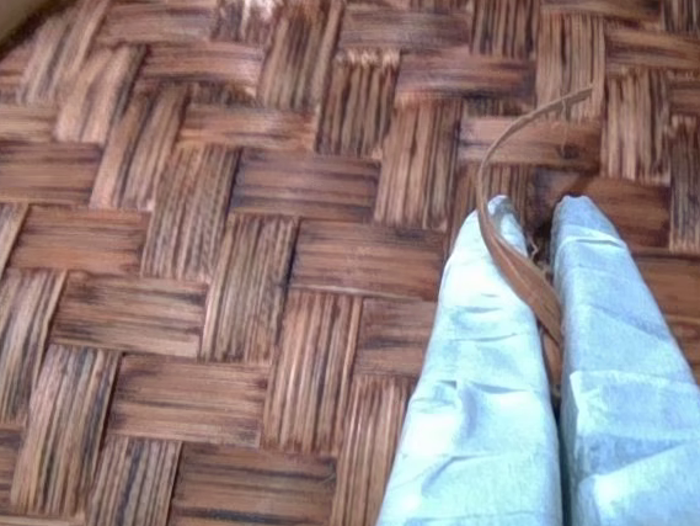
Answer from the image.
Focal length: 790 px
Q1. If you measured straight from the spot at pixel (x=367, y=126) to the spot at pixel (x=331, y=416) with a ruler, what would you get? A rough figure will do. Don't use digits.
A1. Six centimetres.

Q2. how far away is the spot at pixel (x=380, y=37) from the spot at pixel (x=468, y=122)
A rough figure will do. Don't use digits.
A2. Three centimetres.

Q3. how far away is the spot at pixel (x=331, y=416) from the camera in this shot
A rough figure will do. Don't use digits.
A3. Fourteen centimetres.

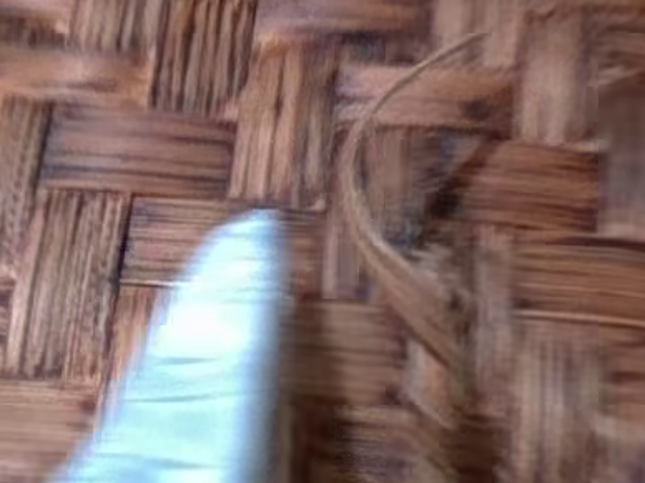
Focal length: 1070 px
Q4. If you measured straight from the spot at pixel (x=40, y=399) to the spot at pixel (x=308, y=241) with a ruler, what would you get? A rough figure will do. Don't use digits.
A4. Four centimetres.

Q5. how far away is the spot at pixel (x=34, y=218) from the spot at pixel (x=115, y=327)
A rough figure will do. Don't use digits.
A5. Two centimetres.

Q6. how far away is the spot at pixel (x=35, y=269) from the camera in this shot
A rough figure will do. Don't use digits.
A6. Fourteen centimetres.

